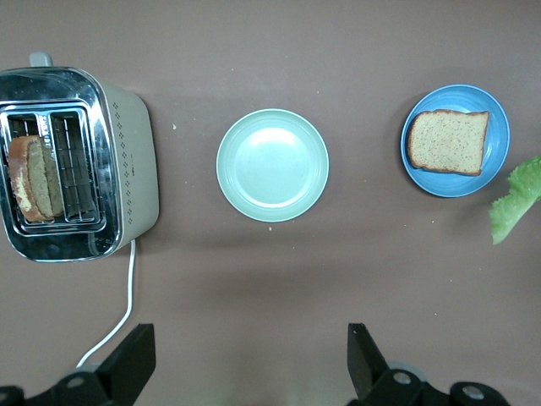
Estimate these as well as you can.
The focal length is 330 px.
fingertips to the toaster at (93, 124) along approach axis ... 25 centimeters
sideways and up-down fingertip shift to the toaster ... 21 centimeters to the left / 14 centimeters up
